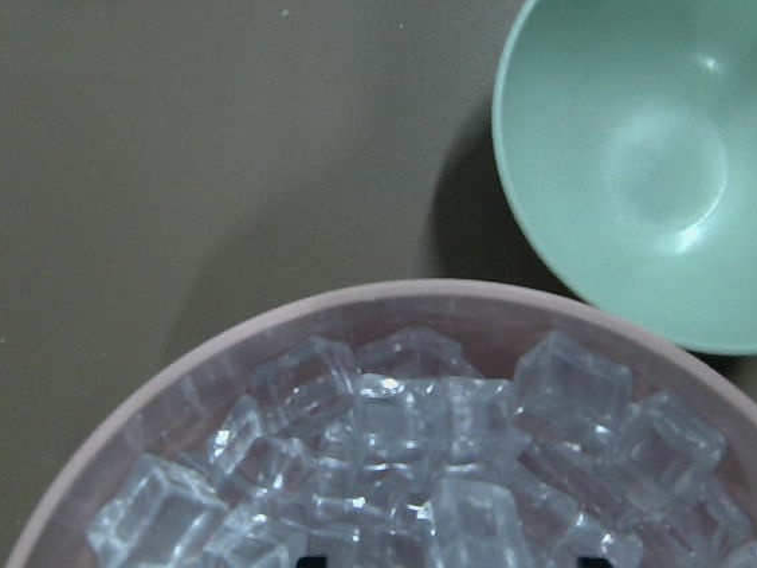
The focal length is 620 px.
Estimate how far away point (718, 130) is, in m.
0.230
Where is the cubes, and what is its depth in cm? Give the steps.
Location: (411, 462)
Endpoints: (161, 447), (724, 447)
Apparent size = 724 - 161 = 563 px
Physical size ≈ 13.6 cm
Distance from the camera = focal length · physical size / apparent size = 620 · 13.6 / 563 = 15.0 cm
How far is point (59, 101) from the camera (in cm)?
24.6
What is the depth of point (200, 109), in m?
0.244
